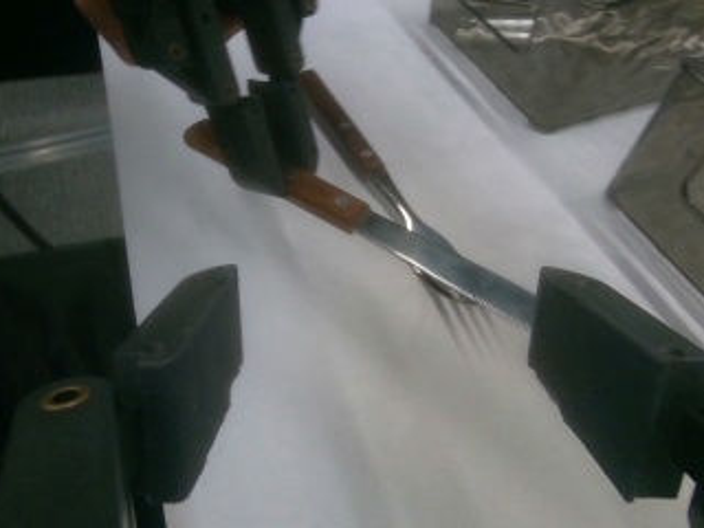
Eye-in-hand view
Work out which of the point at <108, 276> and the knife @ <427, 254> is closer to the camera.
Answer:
knife @ <427, 254>
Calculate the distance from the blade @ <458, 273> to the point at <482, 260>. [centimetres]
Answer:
7.1
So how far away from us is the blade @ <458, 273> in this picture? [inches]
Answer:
6.5
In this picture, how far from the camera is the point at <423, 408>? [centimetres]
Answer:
18.9
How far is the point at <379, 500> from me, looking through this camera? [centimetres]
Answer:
16.8
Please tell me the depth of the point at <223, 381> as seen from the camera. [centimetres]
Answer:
8.8
